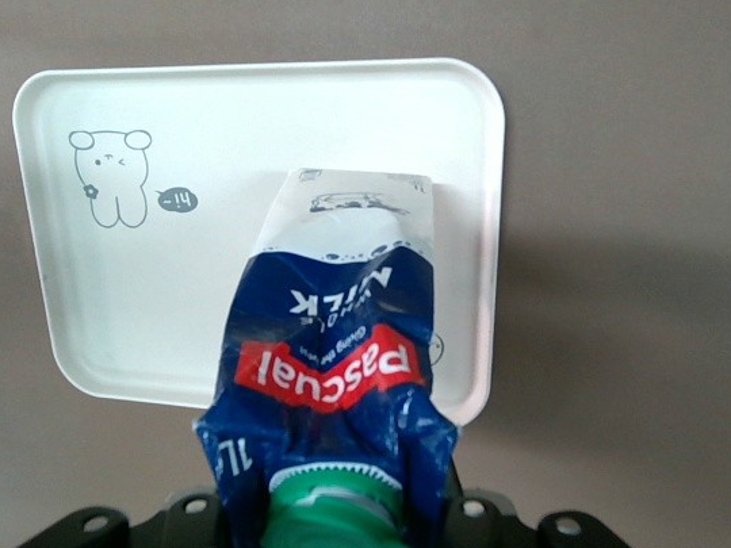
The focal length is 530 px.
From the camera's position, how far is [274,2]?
11.88 inches

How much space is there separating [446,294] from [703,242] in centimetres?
14.5

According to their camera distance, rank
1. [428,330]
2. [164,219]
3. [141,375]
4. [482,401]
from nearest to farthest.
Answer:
1. [428,330]
2. [482,401]
3. [164,219]
4. [141,375]

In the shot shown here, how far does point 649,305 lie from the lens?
0.963 feet

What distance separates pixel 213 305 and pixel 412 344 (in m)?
0.265

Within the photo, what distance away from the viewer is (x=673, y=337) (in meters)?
0.295

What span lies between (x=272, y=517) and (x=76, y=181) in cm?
32.9

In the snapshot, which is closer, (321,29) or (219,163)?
(321,29)

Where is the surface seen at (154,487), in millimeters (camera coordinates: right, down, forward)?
(-163, 166, 408)

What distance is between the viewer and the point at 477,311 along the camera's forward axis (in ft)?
1.036

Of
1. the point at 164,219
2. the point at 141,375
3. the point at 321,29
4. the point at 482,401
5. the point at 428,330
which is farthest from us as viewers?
the point at 141,375

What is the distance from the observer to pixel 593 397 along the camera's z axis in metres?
0.314

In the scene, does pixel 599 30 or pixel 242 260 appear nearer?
pixel 599 30

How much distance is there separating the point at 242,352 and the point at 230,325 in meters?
0.011

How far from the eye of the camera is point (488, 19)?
278mm

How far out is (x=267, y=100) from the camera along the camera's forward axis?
1.036ft

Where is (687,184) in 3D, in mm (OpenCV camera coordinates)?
(173, -48, 274)

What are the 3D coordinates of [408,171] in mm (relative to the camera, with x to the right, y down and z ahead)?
(25, -60, 306)

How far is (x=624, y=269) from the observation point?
0.292 metres

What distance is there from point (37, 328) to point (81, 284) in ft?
0.188

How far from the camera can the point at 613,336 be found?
11.89 inches

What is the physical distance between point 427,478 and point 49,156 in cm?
35.9
